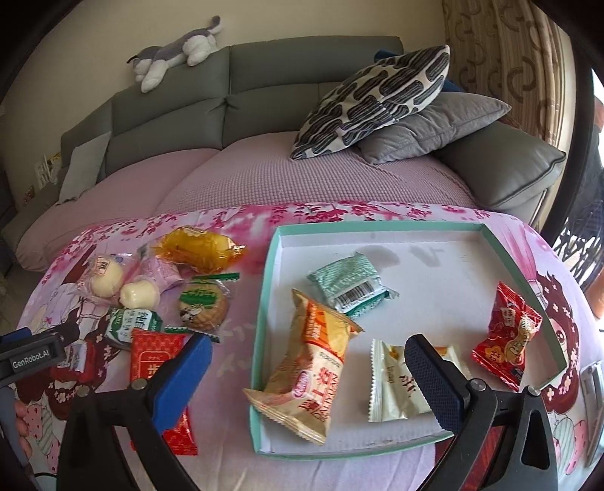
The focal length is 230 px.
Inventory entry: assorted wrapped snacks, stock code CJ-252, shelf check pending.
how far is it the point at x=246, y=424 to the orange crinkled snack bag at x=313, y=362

8.0 cm

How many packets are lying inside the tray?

Four packets

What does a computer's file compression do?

It re-encodes data so that a file takes up less storage space.

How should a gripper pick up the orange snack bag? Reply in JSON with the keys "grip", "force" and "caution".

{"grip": "close the jaws across the middle of the bag", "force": "light", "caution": "avoid squeezing hard, as the contents could be crushed or the wrapper could burst"}

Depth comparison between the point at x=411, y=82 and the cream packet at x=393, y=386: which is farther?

The point at x=411, y=82

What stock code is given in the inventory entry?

CJ-252

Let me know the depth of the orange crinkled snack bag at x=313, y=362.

13.3 cm

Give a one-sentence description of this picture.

Wrapped snacks lie on a pink patterned tablecloth and in a white tray with a green rim, with a grey and pink sofa behind and black gripper jaws in front.

